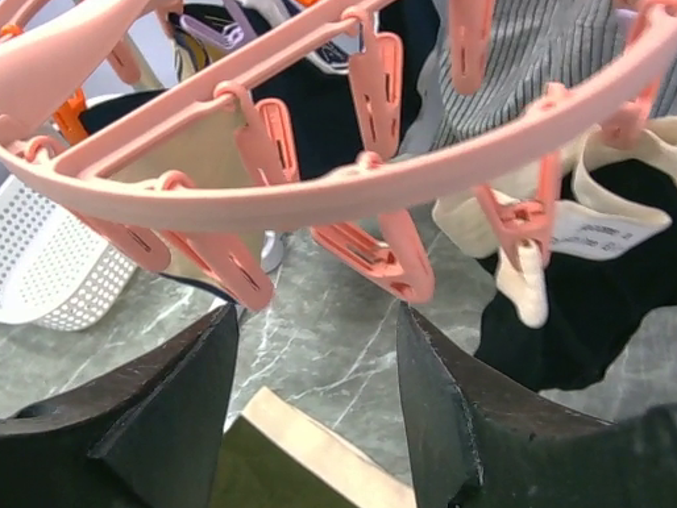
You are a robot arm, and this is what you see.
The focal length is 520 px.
Less than 40 cm from the camera: is that where point [281, 391] is?
Answer:
no
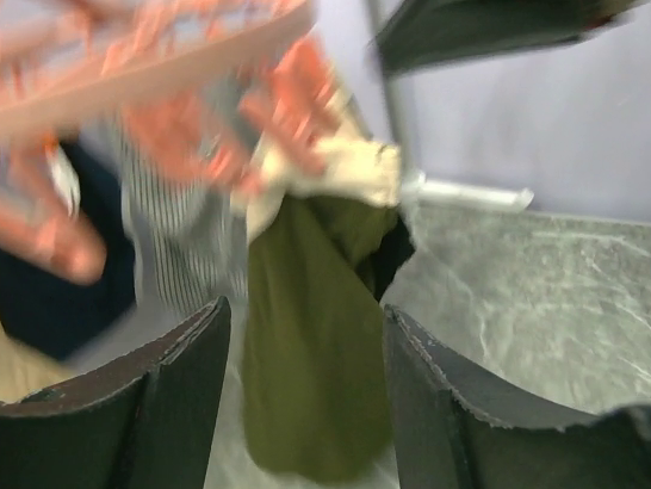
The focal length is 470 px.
Less than 6 cm from the camera: is that where point [217, 364] is?
Answer:
no
